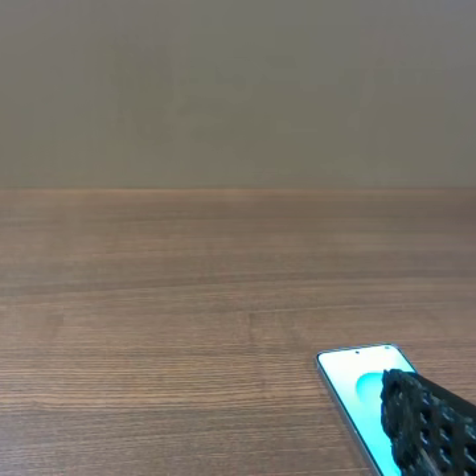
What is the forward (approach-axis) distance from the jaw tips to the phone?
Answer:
Around 17.7 centimeters.
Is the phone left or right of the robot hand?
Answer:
Right.
